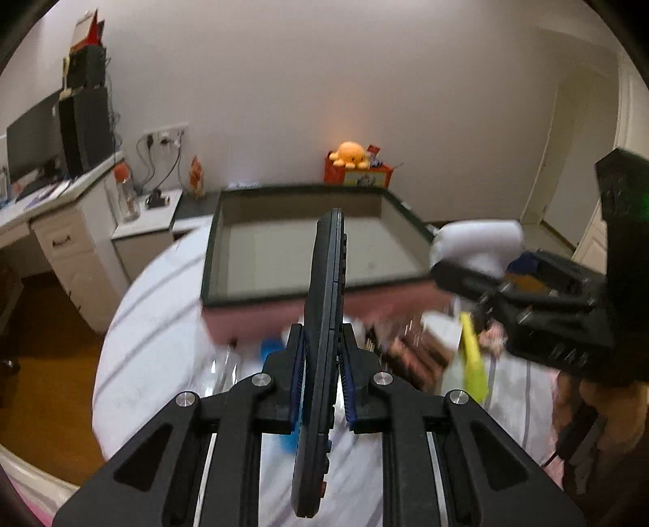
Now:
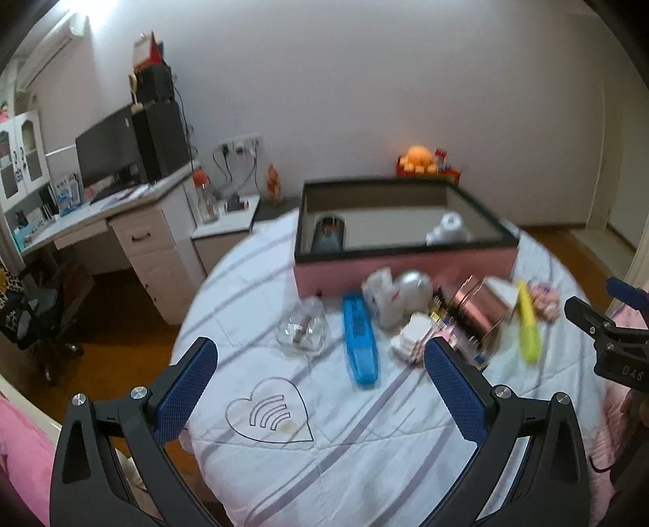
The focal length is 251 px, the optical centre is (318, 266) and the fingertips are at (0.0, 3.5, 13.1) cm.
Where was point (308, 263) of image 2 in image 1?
[218, 308]
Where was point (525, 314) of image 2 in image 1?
[470, 350]
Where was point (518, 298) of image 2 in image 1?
[462, 334]
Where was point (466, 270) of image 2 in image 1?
[401, 305]
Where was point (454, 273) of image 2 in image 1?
[388, 309]
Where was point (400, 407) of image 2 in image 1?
[336, 471]
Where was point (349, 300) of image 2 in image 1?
[268, 347]
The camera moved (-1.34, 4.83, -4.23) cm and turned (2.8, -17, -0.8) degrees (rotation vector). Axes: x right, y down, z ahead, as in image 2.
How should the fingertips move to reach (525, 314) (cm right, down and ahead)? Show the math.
Match in image 1: (470, 350)
Lens distortion: too large to triangulate
Depth ≈ 18.7 cm
Right of the camera ≈ 21.2 cm
Down from the camera ≈ 4.9 cm
From the fingertips = (right, down, depth) − fingertips = (21.2, 4.9, 18.7) − (0.0, 3.5, 13.1) = (21.2, 1.4, 5.6) cm
Is that point where the fingertips would close? no
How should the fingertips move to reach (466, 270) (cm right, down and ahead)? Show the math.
Match in image 1: (401, 305)
Lens distortion: large, but it mostly cancels out here
With the camera's turn undone = (401, 305) rotated by (-2.8, 17, 0.8) degrees = (496, 327)
Disparity in y = 327 − 270 = 57 px
Pixels from centre = 327 − 266 = 61 px
Depth = (focal length × move down − pixels from centre × move ahead) / disparity = (251 × 4.83 − 61 × (-4.23)) / 57 = (1212.33 − (-258.03)) / 57 = 1470.36 / 57 = 25.8 cm
Right of the camera ≈ 17.4 cm
Down from the camera ≈ 0.4 cm
From the fingertips = (right, down, depth) − fingertips = (17.4, 0.4, 25.8) − (0.0, 3.5, 13.1) = (17.4, -3.1, 12.7) cm
Is that point where the fingertips would close? no
